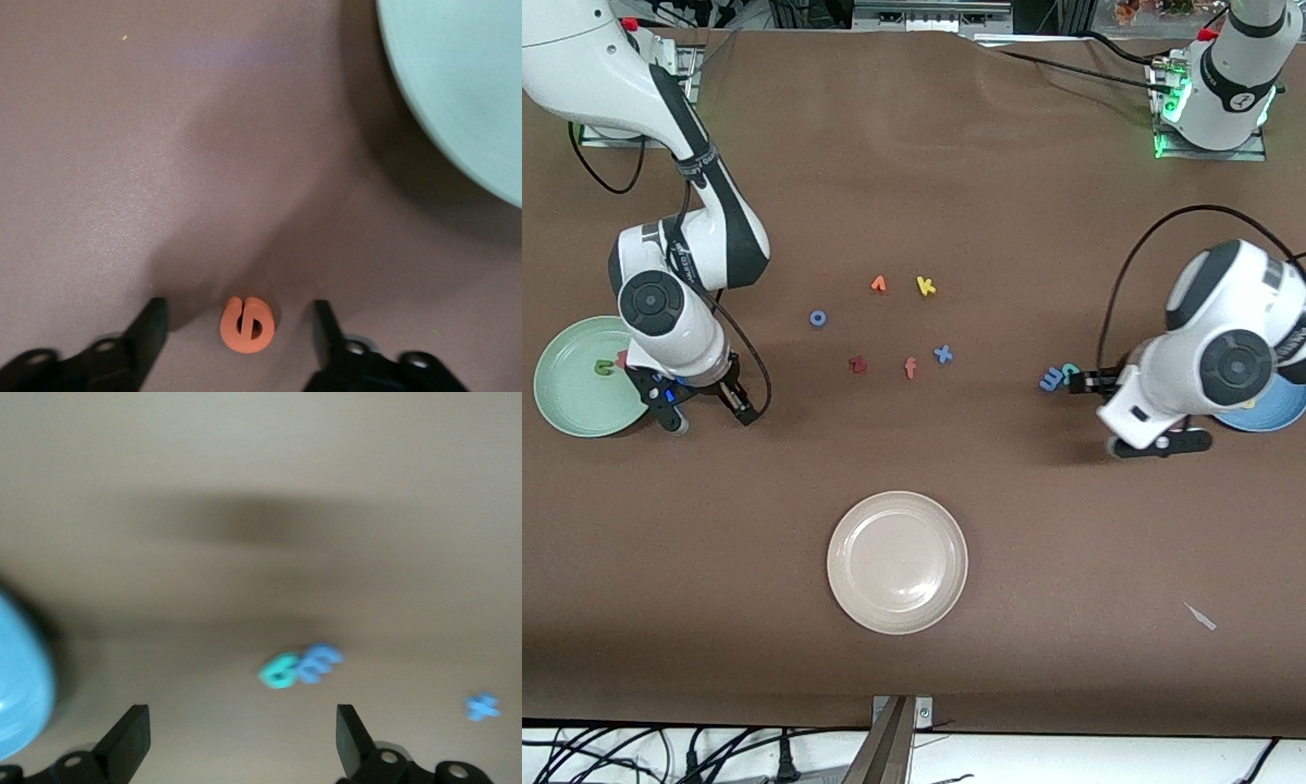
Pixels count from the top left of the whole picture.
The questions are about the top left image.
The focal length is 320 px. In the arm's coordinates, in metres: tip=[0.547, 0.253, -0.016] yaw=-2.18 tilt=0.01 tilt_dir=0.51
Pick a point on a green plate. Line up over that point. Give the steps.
Green plate: pixel (465, 80)
Going straight down, the gripper lands at: (242, 311)
Error right in the image ~ 0.097 m
Error up in the image ~ 0.111 m
Image right, in the arm's axes = (cos(yaw), sin(yaw)) = (cos(-2.18), sin(-2.18)) = (-0.572, -0.820)
Image up, in the arm's axes = (-sin(yaw), cos(yaw)) = (0.820, -0.572)
Move = error right * image right + error up * image up = 0.097 * (-0.572, -0.820) + 0.111 * (0.820, -0.572) = (0.036, -0.143) m
New position = tip + move = (0.547, 0.253) + (0.036, -0.143) = (0.583, 0.110) m
Distance to move = sqrt(0.036**2 + (-0.143)**2) = 0.147 m
Lined up before moving (within 0.02 m)? 0.147 >= 0.02, so no
